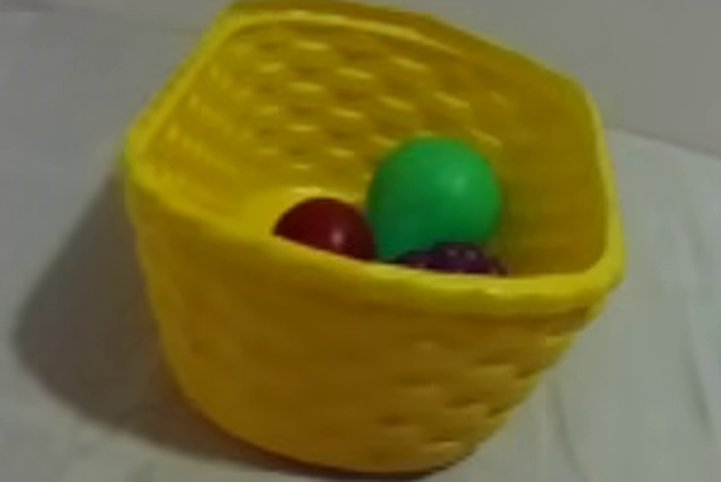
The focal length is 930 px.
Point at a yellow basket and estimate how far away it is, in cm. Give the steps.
Position in the image: (358, 363)
Opposite edges: (124, 141), (580, 330)
Apparent span = sqrt((580 - 124)^2 + (330 - 141)^2) = 494 px
Real span: about 17.6 cm
Depth = focal length * real span / apparent span = 930 * 17.6 / 494 = 33.1 cm
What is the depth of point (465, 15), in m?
0.644
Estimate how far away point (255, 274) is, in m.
0.277
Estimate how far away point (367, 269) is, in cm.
27.7
